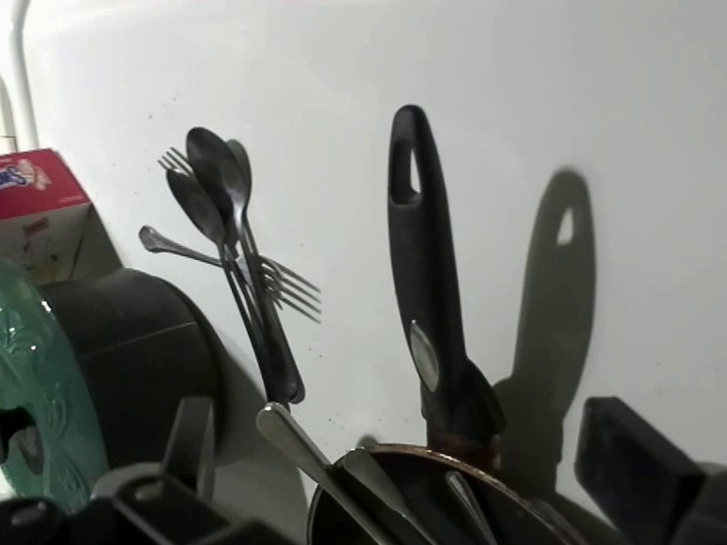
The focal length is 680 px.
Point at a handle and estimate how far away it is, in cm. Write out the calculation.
Location: (463, 413)
Opposite edges: (395, 287), (455, 272)
Apparent span = sqrt((455 - 395)^2 + (287 - 272)^2) = 62 px
Actual span ≈ 2.6 cm
Distance = focal length * actual span / apparent span = 680 * 2.6 / 62 = 28.5 cm
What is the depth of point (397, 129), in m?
0.267
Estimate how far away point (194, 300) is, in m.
0.515
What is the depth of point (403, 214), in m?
0.274
